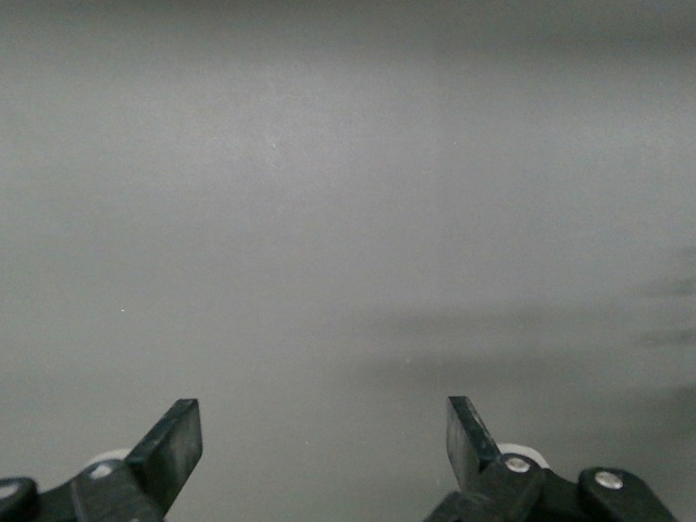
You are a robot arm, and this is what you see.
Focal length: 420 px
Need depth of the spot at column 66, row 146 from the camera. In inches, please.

21.2 inches.

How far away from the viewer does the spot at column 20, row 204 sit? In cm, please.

55.0 centimetres.

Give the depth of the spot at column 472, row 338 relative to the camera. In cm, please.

56.2 centimetres.

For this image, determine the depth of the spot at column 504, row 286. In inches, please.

21.8 inches.

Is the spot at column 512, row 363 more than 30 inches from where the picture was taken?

No.

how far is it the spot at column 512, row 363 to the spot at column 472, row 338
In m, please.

0.066 metres.

